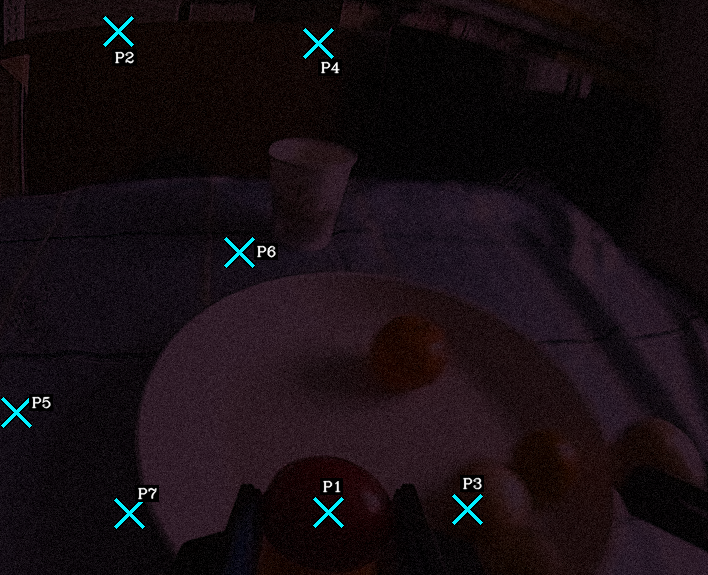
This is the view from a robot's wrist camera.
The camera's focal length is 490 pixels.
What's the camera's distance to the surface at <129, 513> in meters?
0.193m.
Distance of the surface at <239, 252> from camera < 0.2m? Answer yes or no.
No.
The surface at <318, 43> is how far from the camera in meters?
1.098m.
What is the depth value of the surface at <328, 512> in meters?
0.099m.
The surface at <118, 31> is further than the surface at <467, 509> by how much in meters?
0.747m.
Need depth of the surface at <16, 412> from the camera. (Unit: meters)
0.225m.
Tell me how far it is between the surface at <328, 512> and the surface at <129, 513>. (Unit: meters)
0.149m.
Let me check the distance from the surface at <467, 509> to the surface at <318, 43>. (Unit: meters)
1.153m.
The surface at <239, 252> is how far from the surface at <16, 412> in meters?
0.228m.
